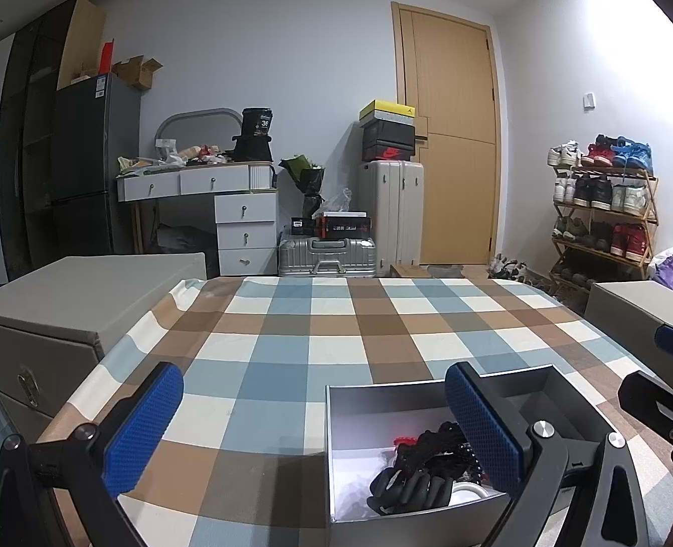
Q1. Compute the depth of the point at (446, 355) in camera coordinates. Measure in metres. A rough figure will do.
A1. approximately 0.33 metres

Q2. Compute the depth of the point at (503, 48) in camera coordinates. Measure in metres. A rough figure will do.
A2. approximately 1.82 metres

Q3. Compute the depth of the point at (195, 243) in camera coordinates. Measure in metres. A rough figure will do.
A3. approximately 1.78 metres

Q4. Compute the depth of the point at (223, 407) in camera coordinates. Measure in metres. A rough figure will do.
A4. approximately 0.24 metres

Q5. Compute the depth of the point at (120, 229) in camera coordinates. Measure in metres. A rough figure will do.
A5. approximately 1.55 metres

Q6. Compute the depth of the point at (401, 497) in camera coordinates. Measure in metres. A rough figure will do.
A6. approximately 0.12 metres

